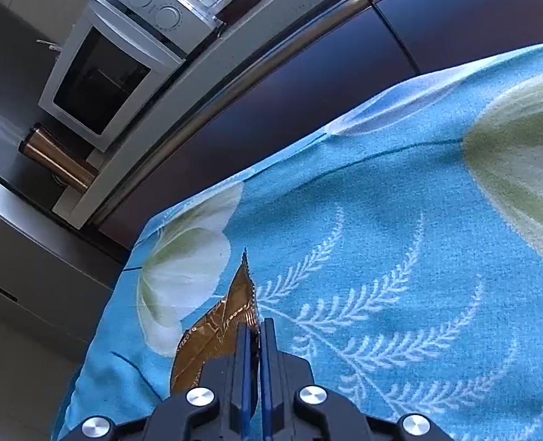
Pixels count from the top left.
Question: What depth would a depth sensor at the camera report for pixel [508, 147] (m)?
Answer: 0.114 metres

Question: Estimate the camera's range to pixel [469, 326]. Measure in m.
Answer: 0.096 metres

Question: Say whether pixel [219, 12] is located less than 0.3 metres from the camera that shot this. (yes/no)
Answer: no

